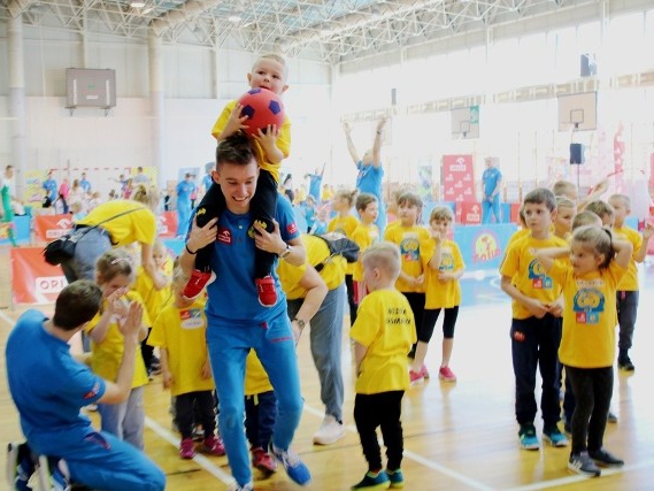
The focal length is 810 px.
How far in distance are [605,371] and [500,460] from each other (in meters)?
0.84

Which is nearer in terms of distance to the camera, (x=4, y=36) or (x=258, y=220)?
(x=258, y=220)

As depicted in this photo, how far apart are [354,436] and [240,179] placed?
250 centimetres

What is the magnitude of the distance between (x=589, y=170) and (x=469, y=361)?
55.2 feet

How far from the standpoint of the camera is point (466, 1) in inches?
1071

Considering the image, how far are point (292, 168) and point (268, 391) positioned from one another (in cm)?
3051

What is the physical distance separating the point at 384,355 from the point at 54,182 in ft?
78.7

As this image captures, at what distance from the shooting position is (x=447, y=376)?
274 inches

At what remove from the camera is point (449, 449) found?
16.8 ft

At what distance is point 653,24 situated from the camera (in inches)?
896

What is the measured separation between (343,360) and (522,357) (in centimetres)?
283

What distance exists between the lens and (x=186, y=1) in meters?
28.3

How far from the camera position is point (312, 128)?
35620 mm

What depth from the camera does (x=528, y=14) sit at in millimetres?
26597

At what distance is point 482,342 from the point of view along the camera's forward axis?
8.60 meters

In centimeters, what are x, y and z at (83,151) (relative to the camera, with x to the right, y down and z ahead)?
(-913, -353, 3036)

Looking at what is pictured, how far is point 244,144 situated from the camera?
3554 millimetres

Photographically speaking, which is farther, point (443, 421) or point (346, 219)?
point (346, 219)

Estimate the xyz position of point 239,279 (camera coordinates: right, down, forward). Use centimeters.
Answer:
(-41, 16, 377)

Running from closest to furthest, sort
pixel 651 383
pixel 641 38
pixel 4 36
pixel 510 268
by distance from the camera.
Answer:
pixel 510 268, pixel 651 383, pixel 641 38, pixel 4 36

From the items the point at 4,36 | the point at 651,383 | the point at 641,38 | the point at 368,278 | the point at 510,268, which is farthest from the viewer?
the point at 4,36

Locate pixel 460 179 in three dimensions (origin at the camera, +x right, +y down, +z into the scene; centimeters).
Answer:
(391, -192, 2391)

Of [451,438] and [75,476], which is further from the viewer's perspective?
[451,438]
